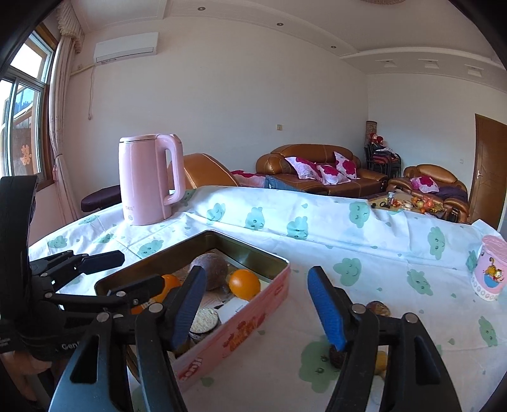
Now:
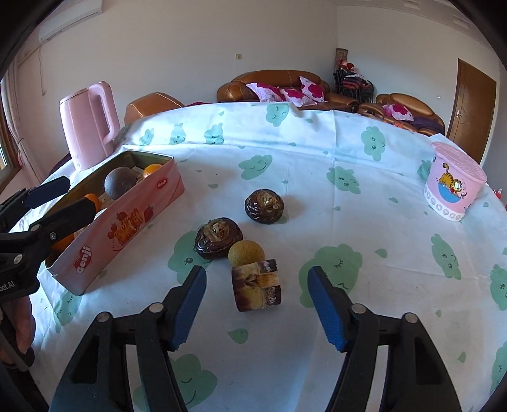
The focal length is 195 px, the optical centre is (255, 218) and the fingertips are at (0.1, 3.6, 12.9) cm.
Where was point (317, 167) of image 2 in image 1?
[399, 272]
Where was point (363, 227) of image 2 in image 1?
[439, 324]
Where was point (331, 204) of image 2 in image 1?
[417, 309]
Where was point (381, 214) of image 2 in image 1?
[448, 310]
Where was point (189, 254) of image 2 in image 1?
[319, 364]
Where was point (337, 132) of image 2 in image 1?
[410, 235]
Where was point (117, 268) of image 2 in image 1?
[233, 380]
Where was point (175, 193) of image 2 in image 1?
[282, 297]
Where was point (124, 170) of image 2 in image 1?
[217, 258]
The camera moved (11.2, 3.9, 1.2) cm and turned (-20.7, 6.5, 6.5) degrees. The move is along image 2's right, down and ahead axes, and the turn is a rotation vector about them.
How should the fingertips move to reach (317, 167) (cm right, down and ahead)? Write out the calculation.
Match in image 1: (399, 272)
Lens distortion: too large to triangulate
Depth ≈ 26.0 cm
Right of the camera ≈ 8.8 cm
Down from the camera ≈ -7.2 cm
From the fingertips = (right, down, depth) − fingertips = (8.8, -7.2, 26.0) − (0.1, 3.6, 12.9) = (8.7, -10.8, 13.1) cm
Between the fingers? no
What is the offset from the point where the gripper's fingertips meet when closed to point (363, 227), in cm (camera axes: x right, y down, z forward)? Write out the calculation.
Match in image 1: (439, 324)
Lens distortion: too large to triangulate
Depth ≈ 17.7 cm
Right of the camera ≈ 11.0 cm
Down from the camera ≈ 1.0 cm
From the fingertips = (right, down, depth) − fingertips = (11.0, 1.0, 17.7) − (0.1, 3.6, 12.9) = (10.9, -2.6, 4.8) cm
Between the fingers? no
